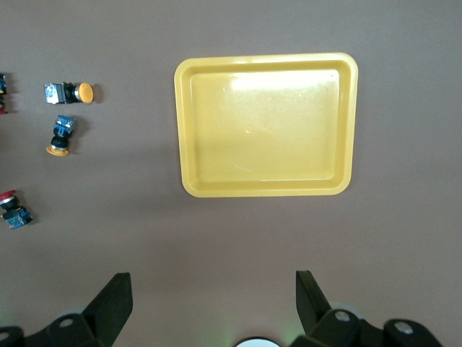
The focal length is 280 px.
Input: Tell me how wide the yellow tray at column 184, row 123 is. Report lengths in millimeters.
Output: 333 millimeters
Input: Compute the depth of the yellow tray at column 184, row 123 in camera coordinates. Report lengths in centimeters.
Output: 53.8 centimeters
